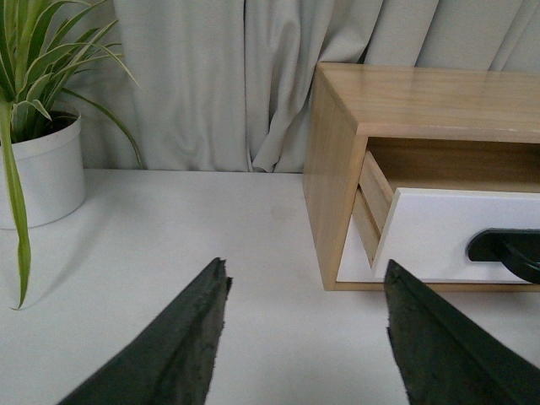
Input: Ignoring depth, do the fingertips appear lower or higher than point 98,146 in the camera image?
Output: lower
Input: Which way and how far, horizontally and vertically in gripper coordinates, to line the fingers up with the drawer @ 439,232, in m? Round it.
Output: right: 0.11, down: 0.06
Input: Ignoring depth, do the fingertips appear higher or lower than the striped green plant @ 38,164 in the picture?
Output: lower
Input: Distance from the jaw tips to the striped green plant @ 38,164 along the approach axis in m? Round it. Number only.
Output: 0.32
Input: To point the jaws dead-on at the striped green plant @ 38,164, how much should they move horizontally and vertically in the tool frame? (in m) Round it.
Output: left: 0.30, down: 0.10
